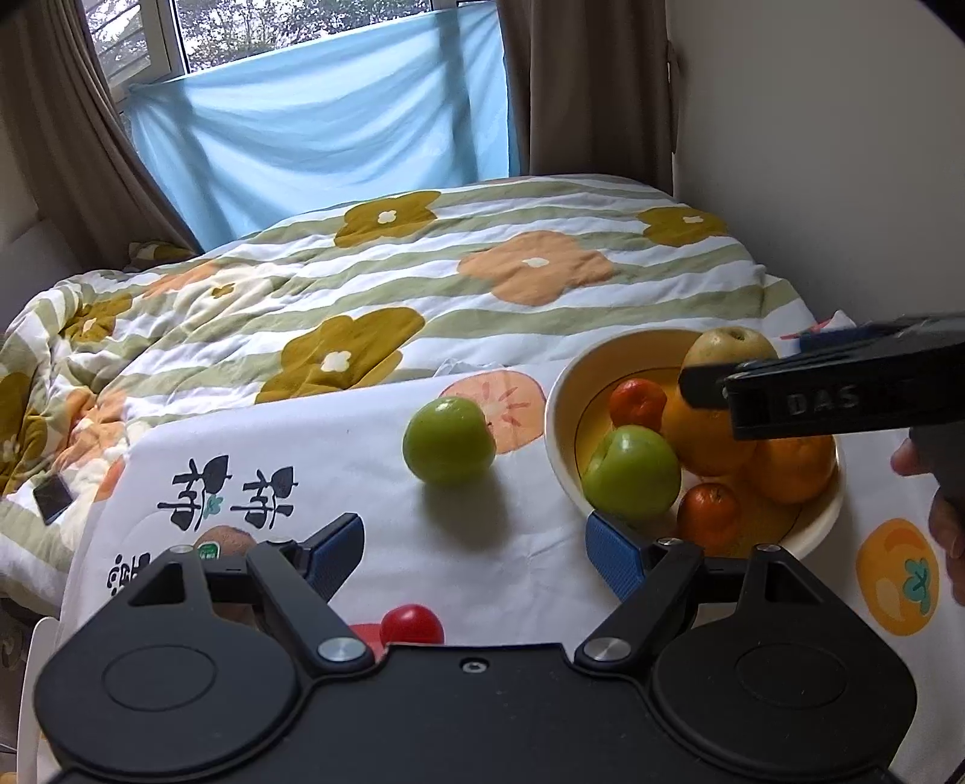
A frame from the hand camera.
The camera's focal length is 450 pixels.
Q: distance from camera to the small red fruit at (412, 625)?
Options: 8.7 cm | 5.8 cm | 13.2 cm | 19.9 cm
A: 19.9 cm
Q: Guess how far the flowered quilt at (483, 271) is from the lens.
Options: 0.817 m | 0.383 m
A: 0.817 m
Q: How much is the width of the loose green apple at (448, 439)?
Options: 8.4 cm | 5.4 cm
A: 5.4 cm
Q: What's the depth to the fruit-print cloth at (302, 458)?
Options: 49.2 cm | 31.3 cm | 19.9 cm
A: 31.3 cm
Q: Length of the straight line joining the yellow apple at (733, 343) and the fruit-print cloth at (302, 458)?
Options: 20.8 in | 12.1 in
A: 12.1 in
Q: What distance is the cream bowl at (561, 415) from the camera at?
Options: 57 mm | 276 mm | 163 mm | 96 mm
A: 276 mm
